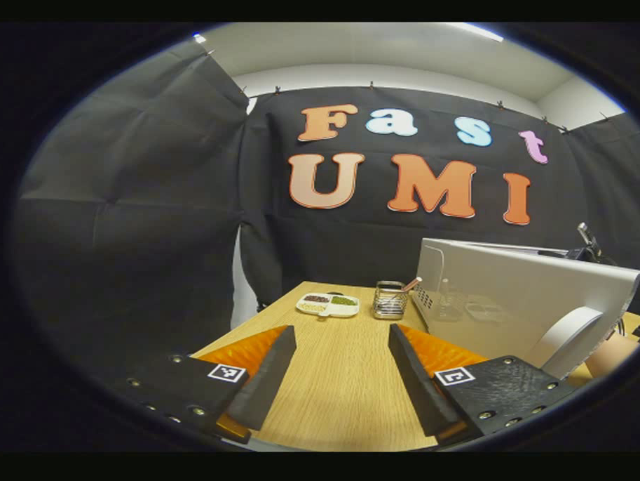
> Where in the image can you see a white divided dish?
[328, 304]
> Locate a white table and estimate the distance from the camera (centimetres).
not visible
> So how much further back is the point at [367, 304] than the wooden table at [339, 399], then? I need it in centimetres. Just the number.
42.9
